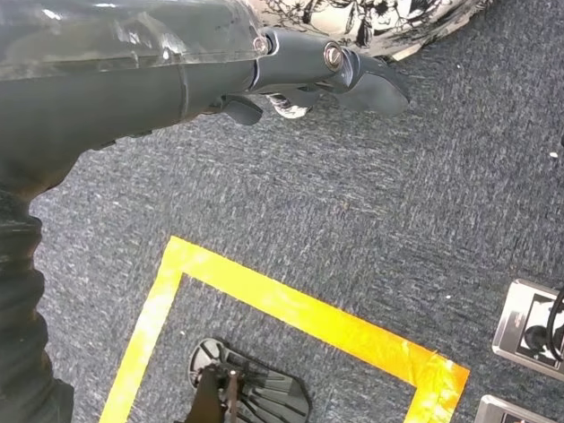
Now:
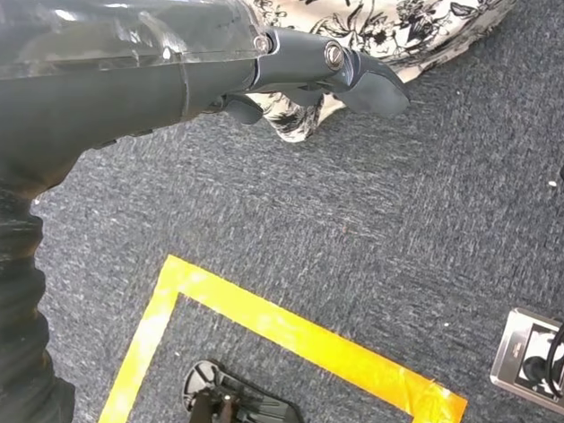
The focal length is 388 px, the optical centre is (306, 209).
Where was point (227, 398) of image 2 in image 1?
[232, 373]
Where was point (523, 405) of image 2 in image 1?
[524, 373]
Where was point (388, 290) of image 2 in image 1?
[390, 265]
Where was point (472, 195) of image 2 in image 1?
[472, 169]
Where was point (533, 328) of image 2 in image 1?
[535, 298]
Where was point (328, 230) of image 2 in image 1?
[330, 207]
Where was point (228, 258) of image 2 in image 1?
[230, 237]
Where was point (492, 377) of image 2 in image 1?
[494, 347]
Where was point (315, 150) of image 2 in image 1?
[315, 127]
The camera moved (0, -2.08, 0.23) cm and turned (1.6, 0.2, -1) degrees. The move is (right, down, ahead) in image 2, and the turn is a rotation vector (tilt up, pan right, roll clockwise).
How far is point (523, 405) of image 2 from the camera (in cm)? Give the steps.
In image 1: (524, 373)
Lens distortion: small
With the camera's turn undone = (524, 373) rotated by (-1.6, -0.2, 1) degrees = (522, 389)
Shift in y = 389 - 405 = -16 px
Pixels from centre = 389 - 209 = 180 px
Depth = (focal length * move down - pixels from centre * move ahead) / shift = (388 * (-2.08) - 180 * 0.23) / (-16) = (-807.04 - 41.4) / (-16) = -848.44 / (-16) = 53.0 cm
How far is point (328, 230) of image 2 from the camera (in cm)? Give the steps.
In image 1: (330, 207)
Lens distortion: small
With the camera's turn undone = (330, 207) rotated by (-1.6, -0.2, 1) degrees = (329, 218)
Shift in y = 218 - 230 = -12 px
Pixels from centre = 218 - 209 = 9 px
Depth = (focal length * move down - pixels from centre * move ahead) / shift = (388 * (-2.08) - 9 * 0.23) / (-12) = (-807.04 - 2.07) / (-12) = -809.11 / (-12) = 67.4 cm
